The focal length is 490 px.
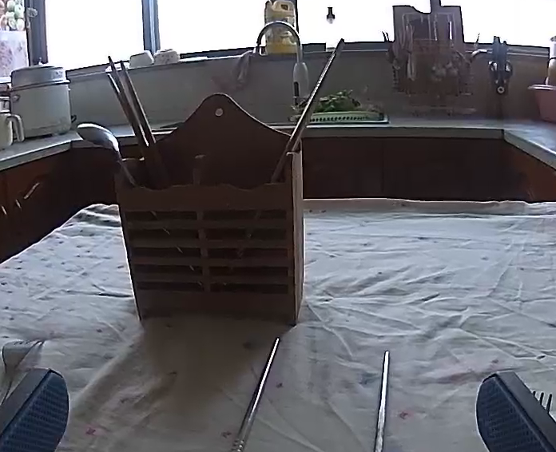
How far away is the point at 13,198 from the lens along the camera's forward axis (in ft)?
4.366

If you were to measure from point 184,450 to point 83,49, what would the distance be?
2473 mm

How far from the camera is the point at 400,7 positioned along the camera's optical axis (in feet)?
5.682

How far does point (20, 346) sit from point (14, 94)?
1.796 meters

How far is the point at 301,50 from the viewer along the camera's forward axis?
1.908m

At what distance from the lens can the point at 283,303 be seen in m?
0.396

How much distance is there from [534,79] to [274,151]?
162.3 centimetres

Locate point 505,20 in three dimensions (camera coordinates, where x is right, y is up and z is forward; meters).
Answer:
(0.982, 0.886, 1.831)

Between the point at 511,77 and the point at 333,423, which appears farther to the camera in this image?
the point at 511,77

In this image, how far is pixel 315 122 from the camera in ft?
4.877

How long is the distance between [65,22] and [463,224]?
7.832 feet

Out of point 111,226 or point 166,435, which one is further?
point 111,226

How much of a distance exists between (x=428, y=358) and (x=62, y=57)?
2.543 metres

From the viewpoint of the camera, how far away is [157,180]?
424mm

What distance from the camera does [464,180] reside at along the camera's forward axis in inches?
53.65

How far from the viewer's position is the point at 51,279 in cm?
50.4

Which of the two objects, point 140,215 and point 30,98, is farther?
point 30,98

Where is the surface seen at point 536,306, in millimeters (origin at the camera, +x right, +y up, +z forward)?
(228, -70, 388)

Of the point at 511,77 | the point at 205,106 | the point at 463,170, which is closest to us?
the point at 205,106

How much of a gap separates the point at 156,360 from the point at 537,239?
1.514 ft

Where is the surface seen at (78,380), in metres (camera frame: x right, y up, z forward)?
(-0.142, -0.110, 0.319)

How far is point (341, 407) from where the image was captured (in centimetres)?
28.8

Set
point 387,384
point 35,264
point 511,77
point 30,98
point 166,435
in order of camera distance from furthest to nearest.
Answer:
1. point 30,98
2. point 511,77
3. point 35,264
4. point 387,384
5. point 166,435
